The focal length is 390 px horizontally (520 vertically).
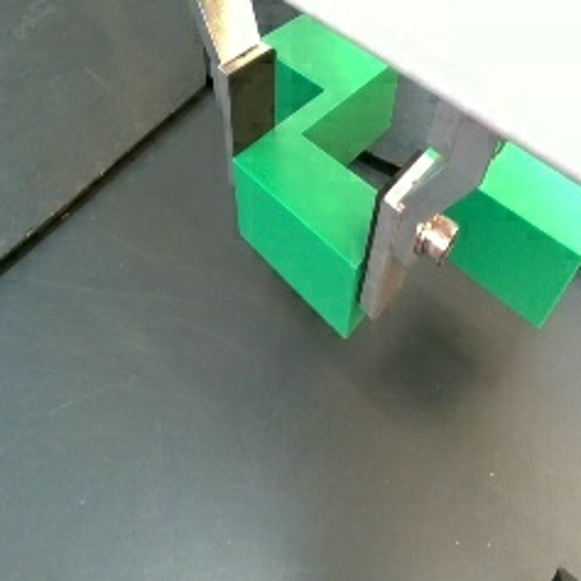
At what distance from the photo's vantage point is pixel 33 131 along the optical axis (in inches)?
8.99

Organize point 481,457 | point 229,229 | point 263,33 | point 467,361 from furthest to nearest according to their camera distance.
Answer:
point 263,33, point 229,229, point 467,361, point 481,457

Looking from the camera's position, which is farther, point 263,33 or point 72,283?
point 263,33

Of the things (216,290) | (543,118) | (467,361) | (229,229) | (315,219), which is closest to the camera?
(543,118)

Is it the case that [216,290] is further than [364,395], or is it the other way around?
[216,290]

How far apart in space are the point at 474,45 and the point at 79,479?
178 mm

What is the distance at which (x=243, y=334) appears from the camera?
0.196 meters

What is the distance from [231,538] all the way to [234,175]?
0.111 m

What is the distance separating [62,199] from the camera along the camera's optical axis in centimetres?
23.6

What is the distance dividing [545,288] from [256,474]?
12.7 cm

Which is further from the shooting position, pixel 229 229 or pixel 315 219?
pixel 229 229

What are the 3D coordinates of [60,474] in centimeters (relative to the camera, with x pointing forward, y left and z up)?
(16.1, 9.9, -5.9)

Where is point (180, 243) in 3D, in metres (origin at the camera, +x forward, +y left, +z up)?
(0.229, 0.066, 0.021)

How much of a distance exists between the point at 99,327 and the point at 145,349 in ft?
0.097

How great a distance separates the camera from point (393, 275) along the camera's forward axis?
131 mm

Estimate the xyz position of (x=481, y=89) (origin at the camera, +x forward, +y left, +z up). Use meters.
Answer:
(0.067, -0.033, 0.026)

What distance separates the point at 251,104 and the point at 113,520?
138mm

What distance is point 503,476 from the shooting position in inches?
6.24

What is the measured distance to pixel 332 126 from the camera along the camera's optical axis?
183mm

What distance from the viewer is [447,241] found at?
11.3 cm

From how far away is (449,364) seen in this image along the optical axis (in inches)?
7.33

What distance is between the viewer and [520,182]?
0.155 metres

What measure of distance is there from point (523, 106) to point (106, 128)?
0.258 m
